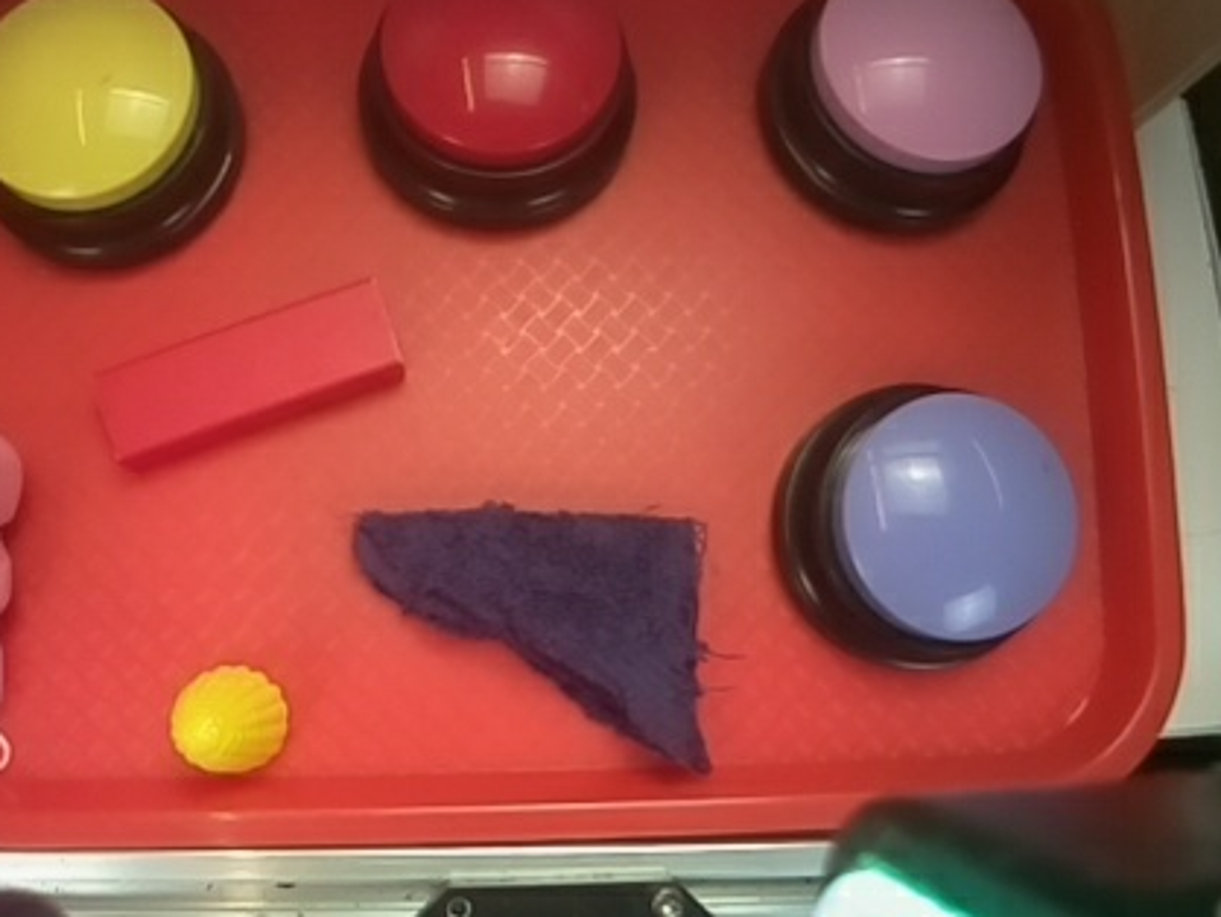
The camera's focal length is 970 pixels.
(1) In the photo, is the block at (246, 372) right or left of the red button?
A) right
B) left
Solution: B
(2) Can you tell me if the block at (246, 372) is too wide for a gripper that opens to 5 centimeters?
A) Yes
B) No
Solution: B
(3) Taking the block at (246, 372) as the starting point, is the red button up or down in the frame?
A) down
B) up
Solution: B
